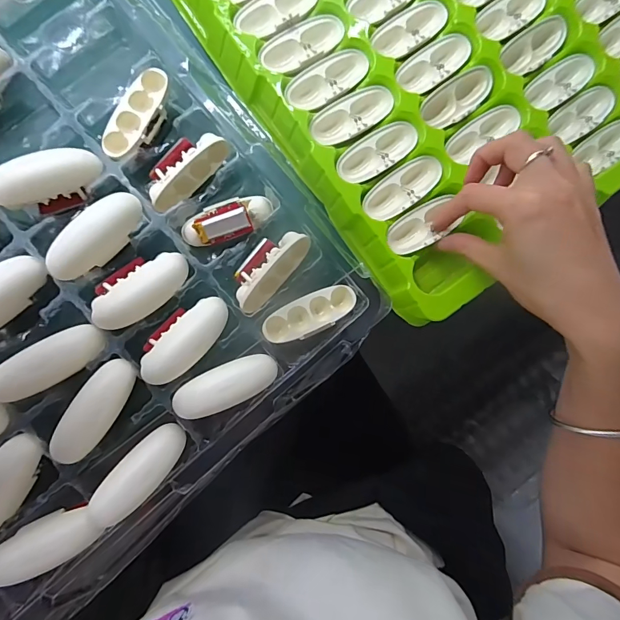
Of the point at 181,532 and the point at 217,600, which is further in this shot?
the point at 181,532

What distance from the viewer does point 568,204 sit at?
22.2 centimetres

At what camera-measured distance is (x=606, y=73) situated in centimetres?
30.1

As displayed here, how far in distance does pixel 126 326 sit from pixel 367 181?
0.190 metres

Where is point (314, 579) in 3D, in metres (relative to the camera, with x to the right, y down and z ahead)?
(0.003, 0.172, 0.251)

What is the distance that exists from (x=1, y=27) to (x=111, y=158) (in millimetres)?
125

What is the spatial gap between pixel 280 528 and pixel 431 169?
1.080ft

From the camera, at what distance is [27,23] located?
27.7 centimetres

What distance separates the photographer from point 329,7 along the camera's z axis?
282mm

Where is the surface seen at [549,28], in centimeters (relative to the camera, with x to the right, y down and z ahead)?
(18.7, -22.0, 30.8)

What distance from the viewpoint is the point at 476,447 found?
77.4 cm

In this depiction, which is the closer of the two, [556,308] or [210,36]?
[556,308]

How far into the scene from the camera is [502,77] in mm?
290

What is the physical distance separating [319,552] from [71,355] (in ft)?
0.685

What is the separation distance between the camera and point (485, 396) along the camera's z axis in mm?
910

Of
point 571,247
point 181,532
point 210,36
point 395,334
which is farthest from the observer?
point 395,334

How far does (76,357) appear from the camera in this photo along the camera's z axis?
0.244 m

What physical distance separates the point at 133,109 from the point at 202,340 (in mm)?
160

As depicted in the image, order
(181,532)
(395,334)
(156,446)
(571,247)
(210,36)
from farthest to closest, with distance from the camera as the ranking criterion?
(395,334) → (181,532) → (210,36) → (156,446) → (571,247)

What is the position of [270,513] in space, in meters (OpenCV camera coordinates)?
(-0.037, 0.194, 0.377)

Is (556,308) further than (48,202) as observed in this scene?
No

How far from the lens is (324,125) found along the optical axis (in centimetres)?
28.8

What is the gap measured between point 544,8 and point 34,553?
516 mm
